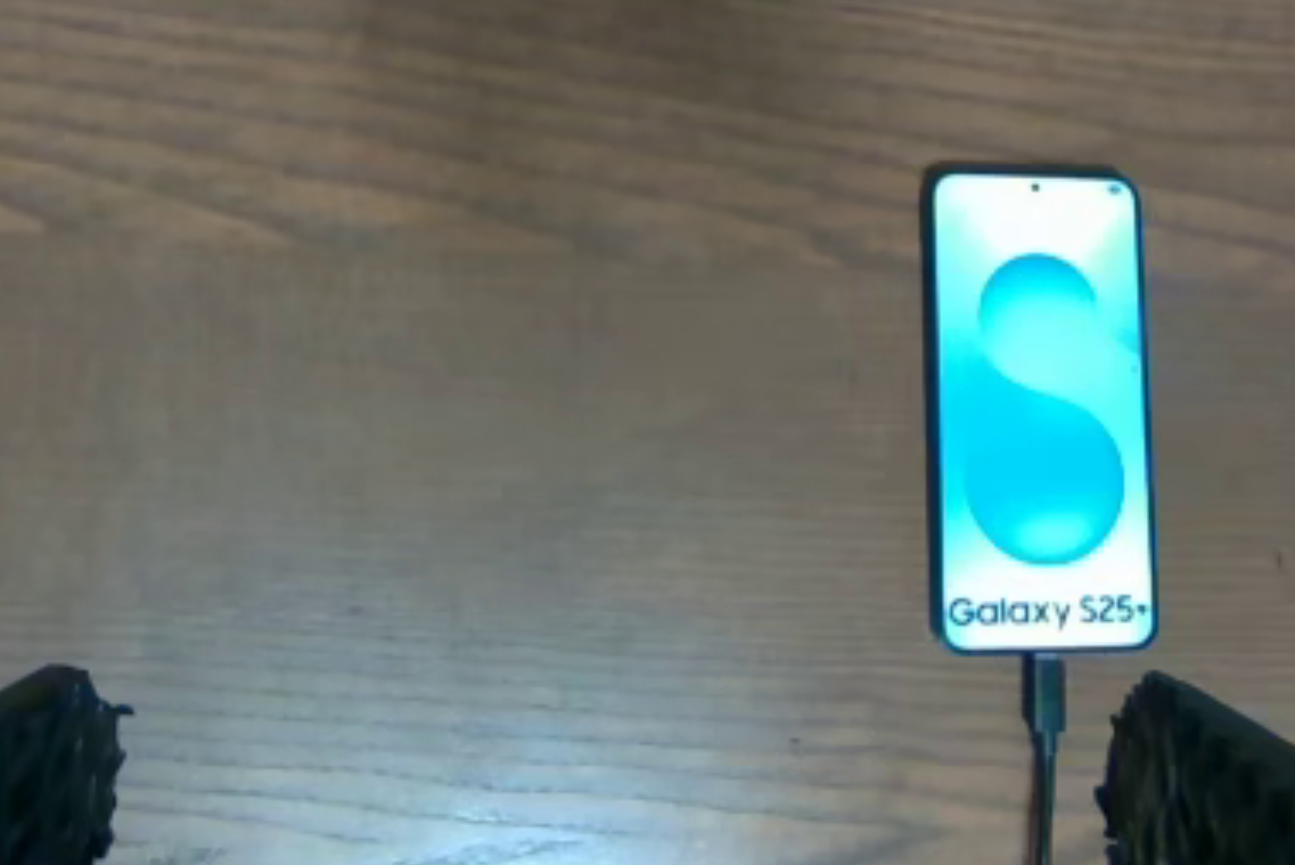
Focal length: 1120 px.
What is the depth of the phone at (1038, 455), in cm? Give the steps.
True span ≈ 15.8 cm
Edge pixels: (1027, 169), (1047, 650)
Span in the image = √((1047 - 1027)² + (650 - 169)²) = 481 px
Depth = focal length × true span / span in the image = 1120 × 15.8 / 481 = 36.8 cm
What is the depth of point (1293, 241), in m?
0.392
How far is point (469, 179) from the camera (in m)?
0.354
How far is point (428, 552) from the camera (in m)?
0.340
